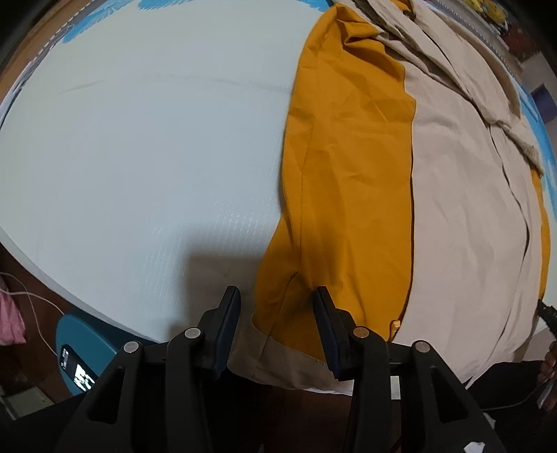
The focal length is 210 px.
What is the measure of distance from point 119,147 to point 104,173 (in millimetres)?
22

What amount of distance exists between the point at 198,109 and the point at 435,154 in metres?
0.19

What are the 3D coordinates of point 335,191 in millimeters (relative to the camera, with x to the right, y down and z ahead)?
(36, -27, 126)

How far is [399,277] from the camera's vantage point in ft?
0.43

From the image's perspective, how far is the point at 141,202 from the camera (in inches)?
4.61

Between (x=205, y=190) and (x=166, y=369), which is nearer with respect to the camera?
(x=166, y=369)

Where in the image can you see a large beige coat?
(463, 216)

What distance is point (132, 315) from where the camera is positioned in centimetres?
11.2

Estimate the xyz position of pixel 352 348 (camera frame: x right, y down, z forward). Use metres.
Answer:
(0.028, 0.042, 0.069)

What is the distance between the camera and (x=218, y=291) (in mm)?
119

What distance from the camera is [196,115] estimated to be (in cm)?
12.5

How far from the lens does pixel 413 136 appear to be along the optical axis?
138mm

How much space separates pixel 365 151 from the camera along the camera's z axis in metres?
0.14

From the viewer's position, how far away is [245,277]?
0.398 feet

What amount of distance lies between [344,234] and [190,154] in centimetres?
10.9

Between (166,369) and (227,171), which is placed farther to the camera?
(227,171)

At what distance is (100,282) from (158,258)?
0.06m
